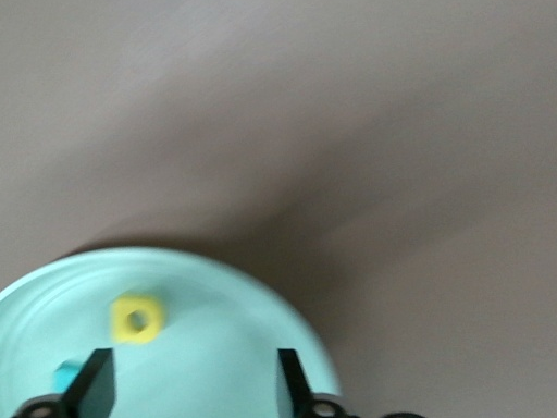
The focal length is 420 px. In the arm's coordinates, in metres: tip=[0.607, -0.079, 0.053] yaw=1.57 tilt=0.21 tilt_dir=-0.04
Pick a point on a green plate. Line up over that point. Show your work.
Green plate: at (0, 323)
Spot straight below the gripper: (200, 305)
Offset right in the picture: about -0.098 m
Offset up in the picture: about -0.005 m
Picture right, in the arm's axes = (cos(yaw), sin(yaw)) = (cos(1.57), sin(1.57)) = (0.001, 1.000)
Picture up, in the arm's axes = (-sin(yaw), cos(yaw)) = (-1.000, 0.001)
Move = offset right * picture right + offset up * picture up = -0.098 * (0.001, 1.000) + (-0.005) * (-1.000, 0.001) = (0.005, -0.098) m
New position = tip + move = (0.607, -0.079) + (0.005, -0.098) = (0.612, -0.177) m
Distance to move = sqrt(0.005^2 + (-0.098)^2) = 0.098 m
Already lined up (within 0.02 m)? 0.098 >= 0.02, so no
